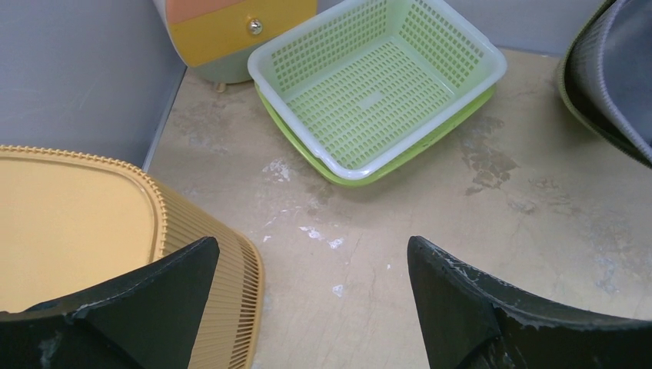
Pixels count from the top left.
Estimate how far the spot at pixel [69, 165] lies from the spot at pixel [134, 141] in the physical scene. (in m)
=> Best guess: 0.364 m.
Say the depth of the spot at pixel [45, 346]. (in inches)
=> Roughly 2.2 in.
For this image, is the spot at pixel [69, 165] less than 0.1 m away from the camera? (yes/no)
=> no
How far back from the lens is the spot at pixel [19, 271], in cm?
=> 19.7 cm from the camera.
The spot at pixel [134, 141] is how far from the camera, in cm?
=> Around 54.6 cm.
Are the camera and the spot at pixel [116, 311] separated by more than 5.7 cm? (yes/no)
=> yes
